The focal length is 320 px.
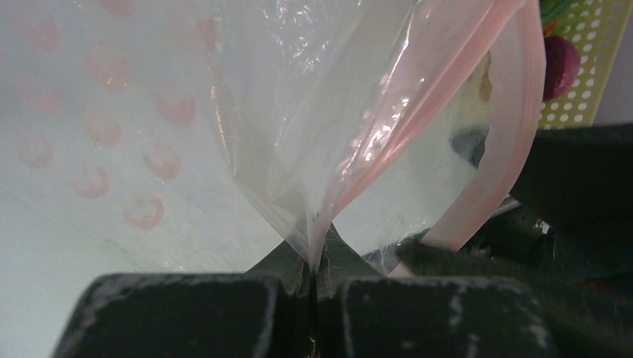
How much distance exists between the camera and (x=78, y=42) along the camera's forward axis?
232 mm

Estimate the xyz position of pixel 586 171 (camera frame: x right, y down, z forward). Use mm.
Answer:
(130, -4, 154)

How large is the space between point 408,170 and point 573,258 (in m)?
0.235

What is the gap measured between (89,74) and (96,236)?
128 millimetres

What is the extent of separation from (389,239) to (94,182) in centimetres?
31.2

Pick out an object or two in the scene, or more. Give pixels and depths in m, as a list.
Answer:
- zipper [515,112]: 0.191 m
- purple onion [560,63]: 0.366 m

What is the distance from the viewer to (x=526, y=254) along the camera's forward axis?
41.9 centimetres

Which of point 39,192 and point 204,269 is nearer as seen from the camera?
point 39,192

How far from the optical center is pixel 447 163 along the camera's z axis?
16.28 inches

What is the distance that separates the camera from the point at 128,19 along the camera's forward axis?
242 mm

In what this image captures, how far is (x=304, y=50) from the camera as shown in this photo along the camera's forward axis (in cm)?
30.9

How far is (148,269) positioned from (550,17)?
51.6 cm

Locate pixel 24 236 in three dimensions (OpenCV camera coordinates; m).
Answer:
(-0.224, 0.043, 0.242)

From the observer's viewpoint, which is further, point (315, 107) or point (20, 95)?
point (315, 107)

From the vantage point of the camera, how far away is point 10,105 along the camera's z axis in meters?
0.224

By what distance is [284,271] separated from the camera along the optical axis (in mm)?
81

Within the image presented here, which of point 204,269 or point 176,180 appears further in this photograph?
point 204,269

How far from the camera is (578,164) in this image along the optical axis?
154 mm
